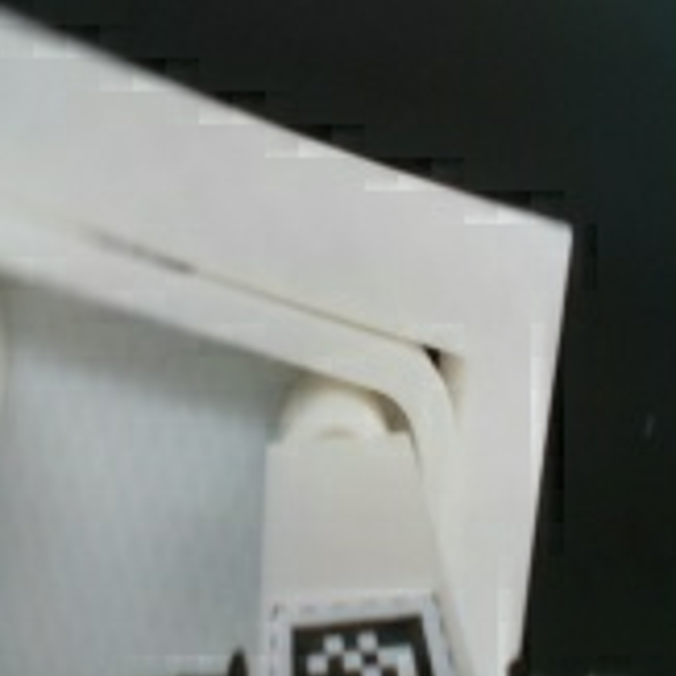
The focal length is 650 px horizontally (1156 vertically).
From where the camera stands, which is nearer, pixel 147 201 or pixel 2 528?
pixel 147 201

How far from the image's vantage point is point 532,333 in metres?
0.15

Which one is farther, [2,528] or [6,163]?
[2,528]

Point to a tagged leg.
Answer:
(362, 673)

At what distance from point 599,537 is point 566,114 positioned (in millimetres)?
68

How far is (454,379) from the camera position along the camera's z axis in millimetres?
153

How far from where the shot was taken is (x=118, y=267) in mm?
146

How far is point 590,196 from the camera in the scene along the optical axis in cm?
17.9

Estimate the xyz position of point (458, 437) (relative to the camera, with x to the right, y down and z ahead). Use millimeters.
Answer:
(28, 13, 154)

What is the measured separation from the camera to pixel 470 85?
17.4cm

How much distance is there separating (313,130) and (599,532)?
4.06 inches

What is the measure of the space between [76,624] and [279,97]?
98mm

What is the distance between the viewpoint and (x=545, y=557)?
0.611ft

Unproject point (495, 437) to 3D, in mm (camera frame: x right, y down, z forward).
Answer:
(37, 13, 154)

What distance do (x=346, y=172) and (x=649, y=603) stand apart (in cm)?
11.7

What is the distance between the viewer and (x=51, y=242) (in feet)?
0.48

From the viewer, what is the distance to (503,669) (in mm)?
159

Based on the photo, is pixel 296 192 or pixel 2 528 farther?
pixel 2 528
